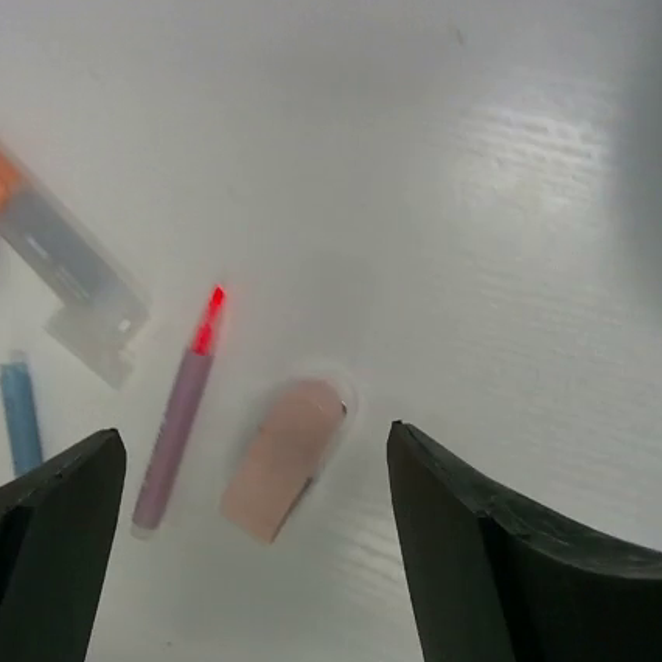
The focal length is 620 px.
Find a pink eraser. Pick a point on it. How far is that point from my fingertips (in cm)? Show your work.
Where the fingertips would meet: at (255, 439), depth ≈ 14.9 cm
Pink eraser: at (285, 456), depth ≈ 20.1 cm
Forward = object depth - fingertip depth = 20.1 - 14.9 = 5.2 cm
Right of the fingertips ≈ 0.8 cm
Down from the fingertips ≈ 1.2 cm
Distance = √(forward² + right² + down²) = √(5.2² + 0.8² + 1.2²) = 5.4 cm
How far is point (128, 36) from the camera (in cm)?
23.8
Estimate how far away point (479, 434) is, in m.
0.217
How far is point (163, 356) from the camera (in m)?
0.246
